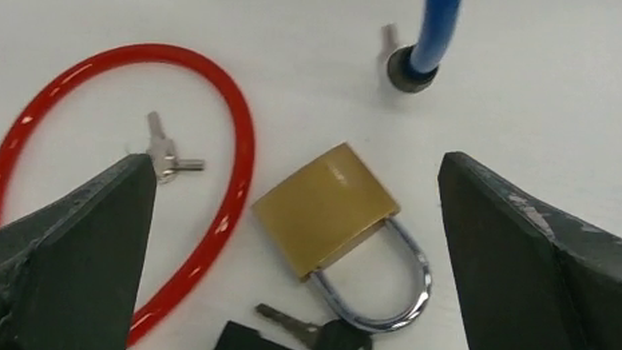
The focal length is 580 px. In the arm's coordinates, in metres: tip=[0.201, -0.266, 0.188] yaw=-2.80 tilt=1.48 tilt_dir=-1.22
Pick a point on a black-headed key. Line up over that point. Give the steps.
Black-headed key: at (340, 345)
Spot straight below the gripper: (354, 318)
Offset right in the image ~ -0.008 m
Offset up in the image ~ -0.012 m
Image right, in the arm's axes = (cos(yaw), sin(yaw)) = (cos(-2.80), sin(-2.80)) = (-0.942, -0.335)
Image up, in the arm's axes = (-sin(yaw), cos(yaw)) = (0.335, -0.942)
Move = offset right * image right + offset up * image up = -0.008 * (-0.942, -0.335) + (-0.012) * (0.335, -0.942) = (0.004, 0.014) m
New position = tip + move = (0.201, -0.266) + (0.004, 0.014) = (0.205, -0.252) m
Length of the move = sqrt(0.004**2 + 0.014**2) = 0.015 m
Already lined up (within 0.02 m)? 0.015 < 0.02, so yes
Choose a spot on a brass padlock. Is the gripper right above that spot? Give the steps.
Brass padlock: at (325, 210)
Spot straight below the gripper: (354, 318)
Offset right in the image ~ -0.012 m
Offset up in the image ~ 0.054 m
Image right, in the arm's axes = (cos(yaw), sin(yaw)) = (cos(-2.80), sin(-2.80)) = (-0.942, -0.335)
Image up, in the arm's axes = (-sin(yaw), cos(yaw)) = (0.335, -0.942)
Move = offset right * image right + offset up * image up = -0.012 * (-0.942, -0.335) + 0.054 * (0.335, -0.942) = (0.029, -0.047) m
New position = tip + move = (0.201, -0.266) + (0.029, -0.047) = (0.230, -0.313) m
Length of the move = sqrt(0.029**2 + (-0.047)**2) = 0.055 m
Lined up (within 0.02 m)? 0.055 >= 0.02, so no
